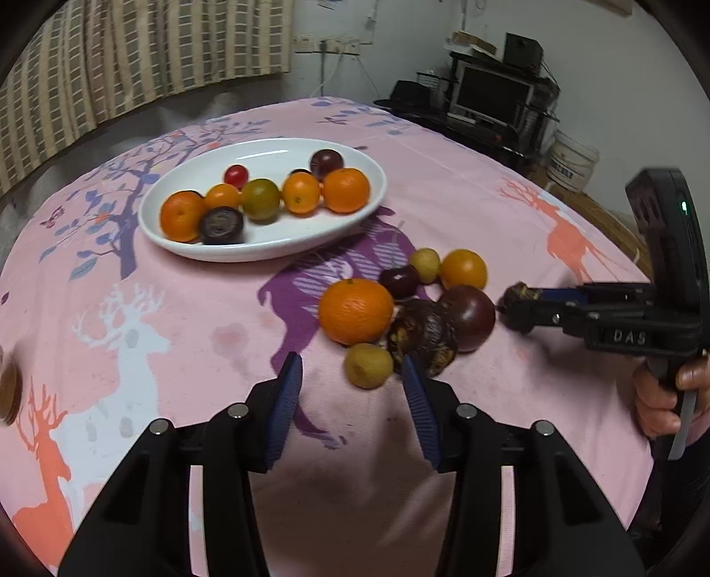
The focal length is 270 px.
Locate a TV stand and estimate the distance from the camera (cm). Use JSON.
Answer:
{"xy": [503, 139], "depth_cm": 84.9}

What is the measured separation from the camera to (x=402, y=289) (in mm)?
178

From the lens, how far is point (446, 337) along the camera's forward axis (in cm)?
13.5

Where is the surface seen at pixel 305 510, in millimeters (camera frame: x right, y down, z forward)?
(-22, 104, 99)

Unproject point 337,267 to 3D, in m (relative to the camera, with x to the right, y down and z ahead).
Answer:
(-0.010, -0.019, 0.208)

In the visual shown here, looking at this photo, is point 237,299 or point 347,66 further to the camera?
point 347,66

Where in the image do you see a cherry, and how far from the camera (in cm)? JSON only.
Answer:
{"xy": [400, 282], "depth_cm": 17.8}

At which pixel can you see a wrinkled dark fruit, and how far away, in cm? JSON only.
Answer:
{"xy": [422, 335], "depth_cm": 13.5}

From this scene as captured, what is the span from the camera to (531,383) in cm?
14.8

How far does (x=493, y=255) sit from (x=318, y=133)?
378 millimetres

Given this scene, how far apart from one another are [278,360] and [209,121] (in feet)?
2.097

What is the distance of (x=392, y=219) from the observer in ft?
0.856

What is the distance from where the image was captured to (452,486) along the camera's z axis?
10.8 cm

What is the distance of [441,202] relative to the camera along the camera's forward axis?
0.290m

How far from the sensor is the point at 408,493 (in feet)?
0.351

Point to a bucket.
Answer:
(573, 164)

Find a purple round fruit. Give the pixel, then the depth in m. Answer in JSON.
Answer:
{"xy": [473, 315], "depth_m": 0.146}

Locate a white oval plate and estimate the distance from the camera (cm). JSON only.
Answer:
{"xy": [266, 155], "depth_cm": 32.4}

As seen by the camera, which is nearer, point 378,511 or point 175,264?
point 378,511

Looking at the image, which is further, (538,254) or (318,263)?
(538,254)

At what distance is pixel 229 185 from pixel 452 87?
161.4 cm

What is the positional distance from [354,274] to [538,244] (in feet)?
0.714

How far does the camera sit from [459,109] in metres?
1.232
